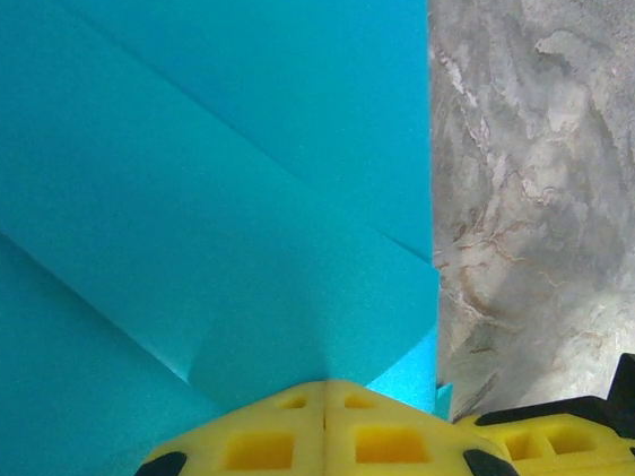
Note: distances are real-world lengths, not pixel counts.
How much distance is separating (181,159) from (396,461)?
0.191ft

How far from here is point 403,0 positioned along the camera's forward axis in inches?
3.13

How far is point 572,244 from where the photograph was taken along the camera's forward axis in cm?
15.8

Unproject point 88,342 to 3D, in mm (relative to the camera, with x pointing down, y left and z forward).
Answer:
(14, 31, 60)

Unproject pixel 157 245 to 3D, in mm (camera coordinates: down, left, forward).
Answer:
(1, 22, 62)

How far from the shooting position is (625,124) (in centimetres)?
16.1

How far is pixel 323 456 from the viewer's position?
6.2 cm

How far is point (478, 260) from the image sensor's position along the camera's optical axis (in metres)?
0.120

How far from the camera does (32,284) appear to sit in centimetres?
5.4

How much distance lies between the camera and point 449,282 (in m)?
0.114

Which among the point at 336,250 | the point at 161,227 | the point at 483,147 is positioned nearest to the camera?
the point at 161,227

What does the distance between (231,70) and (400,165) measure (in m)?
0.039

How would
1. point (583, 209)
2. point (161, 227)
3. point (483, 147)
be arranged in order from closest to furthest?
1. point (161, 227)
2. point (483, 147)
3. point (583, 209)

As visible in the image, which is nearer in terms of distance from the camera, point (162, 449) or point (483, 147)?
point (162, 449)

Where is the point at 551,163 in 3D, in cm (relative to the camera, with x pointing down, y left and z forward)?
(-2.2, -7.1, 13.3)

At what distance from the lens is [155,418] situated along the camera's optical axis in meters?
0.070

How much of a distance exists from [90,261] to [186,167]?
0.69 inches

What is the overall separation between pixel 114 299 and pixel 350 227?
4.2 cm

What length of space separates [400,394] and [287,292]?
0.047 m

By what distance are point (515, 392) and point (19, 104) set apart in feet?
0.549

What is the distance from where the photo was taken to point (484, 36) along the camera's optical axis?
99mm

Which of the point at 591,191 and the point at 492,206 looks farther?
the point at 591,191

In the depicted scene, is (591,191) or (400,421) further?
(591,191)
